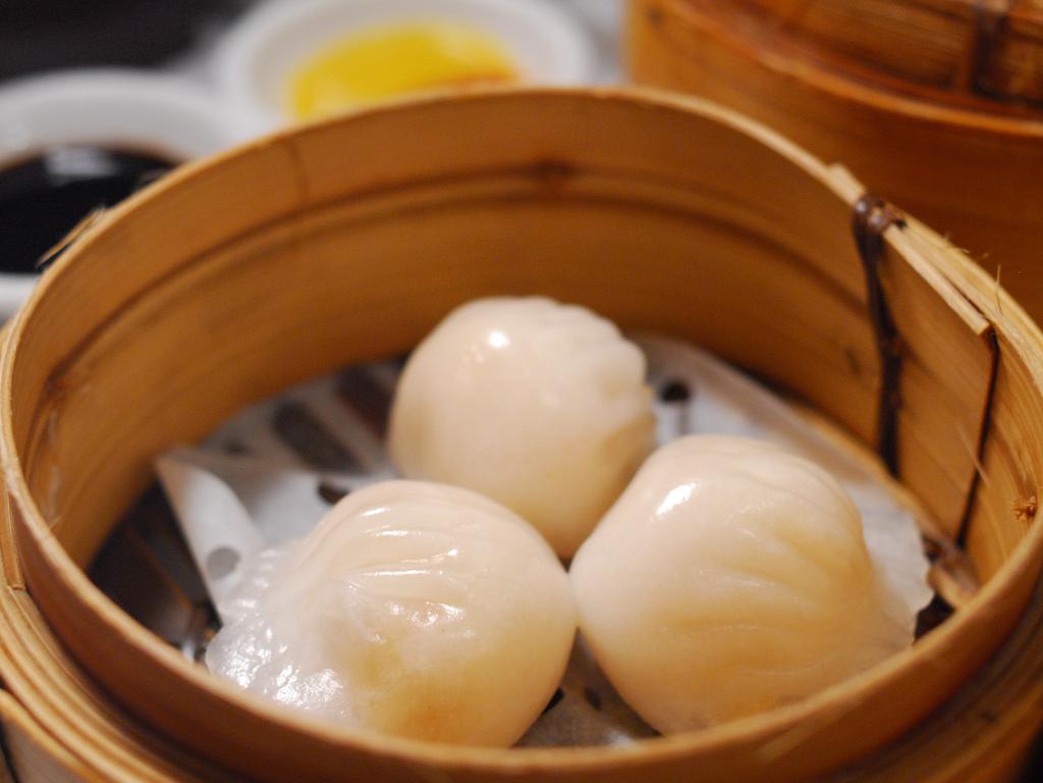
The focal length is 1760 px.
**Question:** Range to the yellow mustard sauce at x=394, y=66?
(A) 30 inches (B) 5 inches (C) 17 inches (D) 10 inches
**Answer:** C

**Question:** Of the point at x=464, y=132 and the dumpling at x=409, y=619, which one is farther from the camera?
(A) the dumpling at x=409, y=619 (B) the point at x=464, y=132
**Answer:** B

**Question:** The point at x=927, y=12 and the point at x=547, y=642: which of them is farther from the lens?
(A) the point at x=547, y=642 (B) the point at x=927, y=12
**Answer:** B

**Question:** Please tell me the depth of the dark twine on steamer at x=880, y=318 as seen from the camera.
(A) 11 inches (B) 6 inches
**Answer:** A

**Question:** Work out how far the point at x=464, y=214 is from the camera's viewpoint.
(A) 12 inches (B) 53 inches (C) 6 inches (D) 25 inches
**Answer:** A

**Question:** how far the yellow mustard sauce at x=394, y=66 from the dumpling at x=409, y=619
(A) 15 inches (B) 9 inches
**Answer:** B

